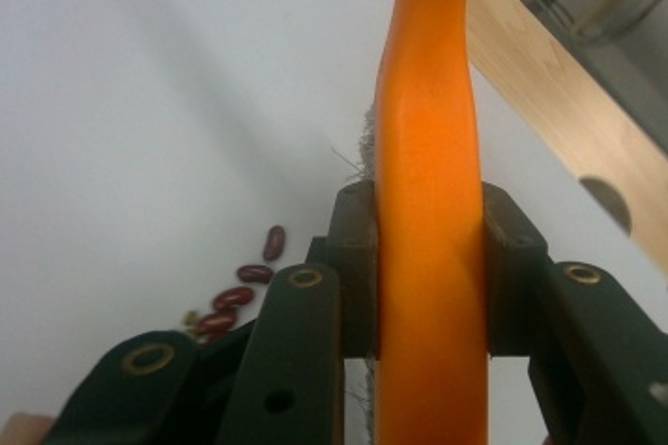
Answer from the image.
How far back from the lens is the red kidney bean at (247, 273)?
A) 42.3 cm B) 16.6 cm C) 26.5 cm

B) 16.6 cm

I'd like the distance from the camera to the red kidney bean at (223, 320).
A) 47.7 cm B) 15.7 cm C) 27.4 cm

B) 15.7 cm

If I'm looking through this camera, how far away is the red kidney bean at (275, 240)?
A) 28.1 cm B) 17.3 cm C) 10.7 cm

B) 17.3 cm

